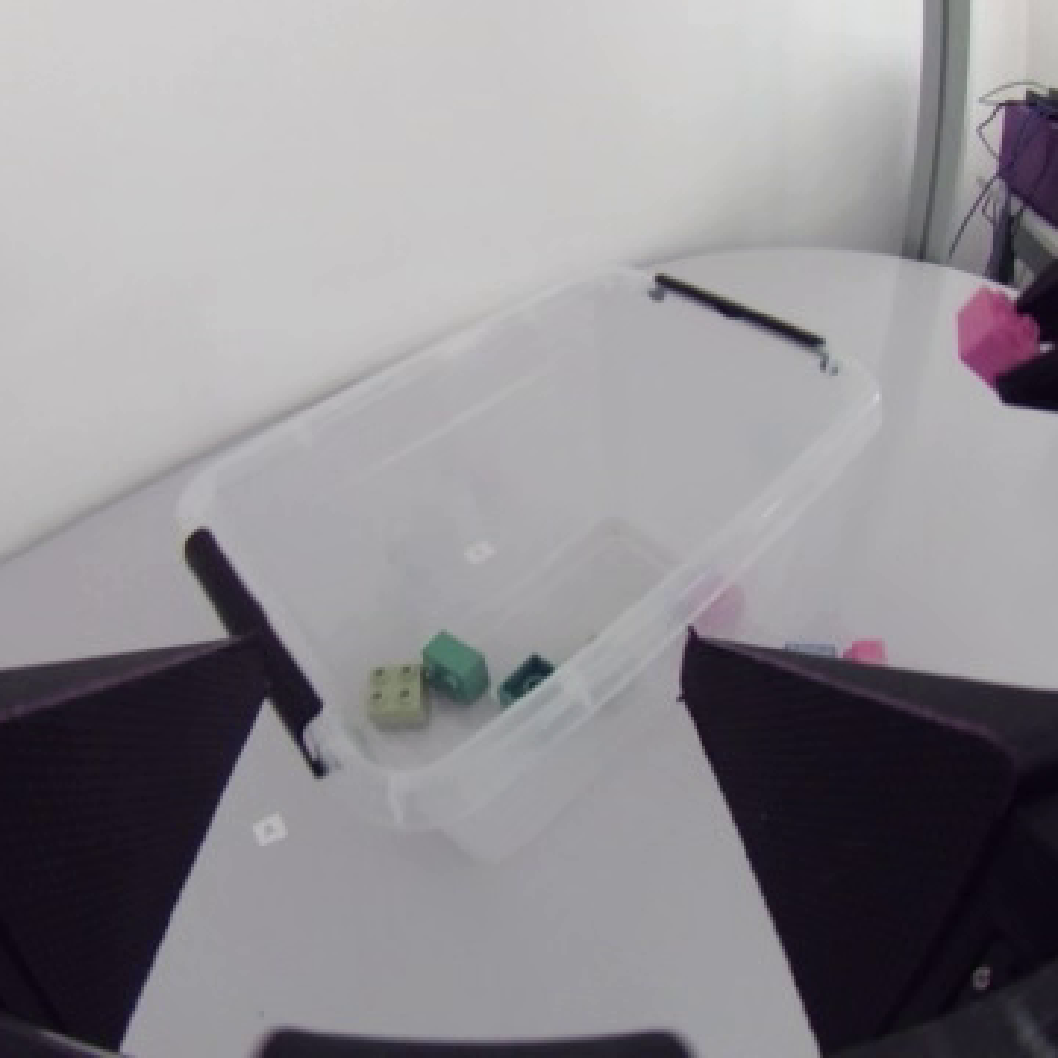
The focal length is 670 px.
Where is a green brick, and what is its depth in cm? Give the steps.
Position in the image: (451, 659)
Opposite edges: (429, 642), (481, 694)
Span in pixels = √((481 - 429)² + (694 - 642)²) = 74 px
Actual span ≈ 4.2 cm
Depth = focal length · actual span / span in pixels = 670 · 4.2 / 74 = 38.0 cm
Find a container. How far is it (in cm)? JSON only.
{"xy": [530, 495], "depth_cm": 41.2}
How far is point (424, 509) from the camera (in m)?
0.363
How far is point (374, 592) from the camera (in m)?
0.365
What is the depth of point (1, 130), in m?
0.360
